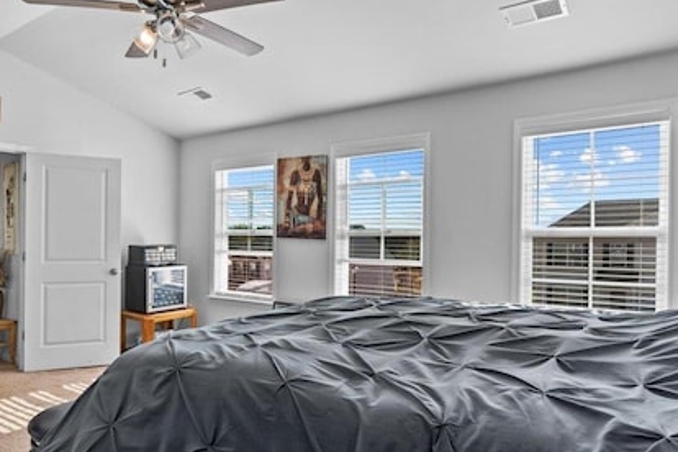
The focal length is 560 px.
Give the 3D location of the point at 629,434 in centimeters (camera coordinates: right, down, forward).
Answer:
(49, 35, 95)

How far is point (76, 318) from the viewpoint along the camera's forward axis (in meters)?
5.29

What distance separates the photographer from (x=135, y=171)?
6.11 m

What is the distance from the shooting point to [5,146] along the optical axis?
16.6 ft

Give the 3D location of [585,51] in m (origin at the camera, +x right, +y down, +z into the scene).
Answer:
(1.59, -1.12, 3.66)

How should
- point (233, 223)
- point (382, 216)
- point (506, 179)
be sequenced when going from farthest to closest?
point (233, 223), point (382, 216), point (506, 179)

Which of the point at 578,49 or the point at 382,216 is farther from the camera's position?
the point at 382,216

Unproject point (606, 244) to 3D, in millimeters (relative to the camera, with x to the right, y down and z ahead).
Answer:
(1844, 132, 3880)

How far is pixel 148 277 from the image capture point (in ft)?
18.3

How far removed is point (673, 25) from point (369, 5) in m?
1.77

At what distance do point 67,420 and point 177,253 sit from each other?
5006mm

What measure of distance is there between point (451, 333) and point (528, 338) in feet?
0.75

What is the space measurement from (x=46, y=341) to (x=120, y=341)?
2.35 feet

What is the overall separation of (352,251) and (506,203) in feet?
5.11

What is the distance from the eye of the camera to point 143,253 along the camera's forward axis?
18.6ft

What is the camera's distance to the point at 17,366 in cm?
523

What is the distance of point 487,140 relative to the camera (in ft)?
14.1

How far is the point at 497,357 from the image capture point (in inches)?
59.8

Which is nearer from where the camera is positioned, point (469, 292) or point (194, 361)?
point (194, 361)

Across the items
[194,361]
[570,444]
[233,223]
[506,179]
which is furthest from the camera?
[233,223]

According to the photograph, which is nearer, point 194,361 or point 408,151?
point 194,361

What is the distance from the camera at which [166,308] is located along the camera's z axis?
578 cm

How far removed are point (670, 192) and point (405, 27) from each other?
6.55 ft
